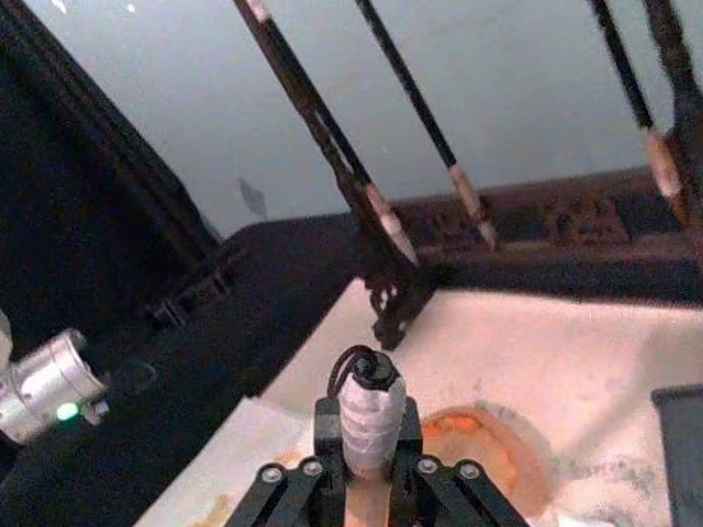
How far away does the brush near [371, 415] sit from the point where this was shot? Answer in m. about 0.13 metres
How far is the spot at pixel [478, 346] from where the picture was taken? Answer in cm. about 44 centimetres
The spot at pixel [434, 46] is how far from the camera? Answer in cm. about 54 centimetres
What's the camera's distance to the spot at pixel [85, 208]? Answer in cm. about 100 centimetres
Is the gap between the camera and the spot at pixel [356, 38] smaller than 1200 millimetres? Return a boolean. true
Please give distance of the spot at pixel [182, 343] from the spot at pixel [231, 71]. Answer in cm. about 35 centimetres
